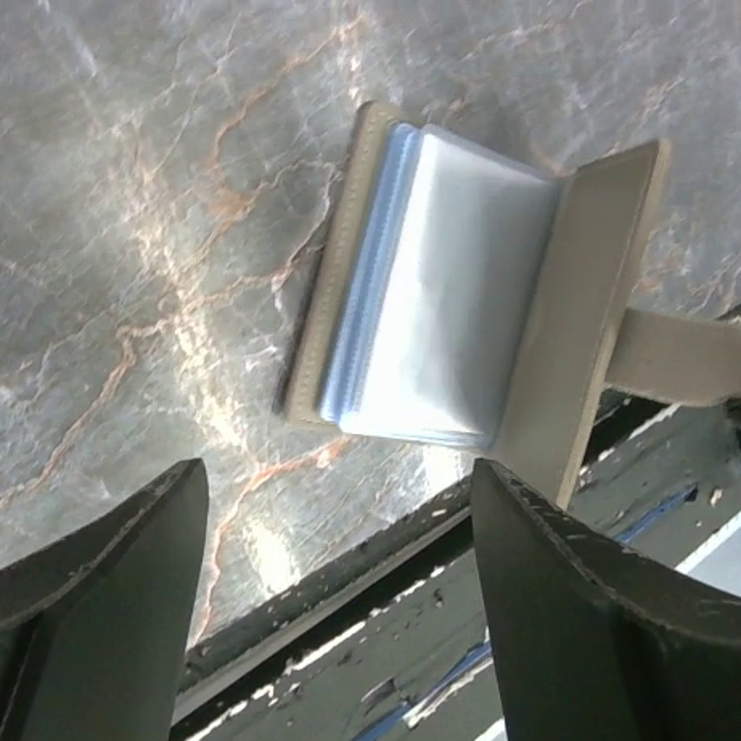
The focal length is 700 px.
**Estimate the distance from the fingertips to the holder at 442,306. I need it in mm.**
The fingertips are 103 mm from the holder at 442,306.

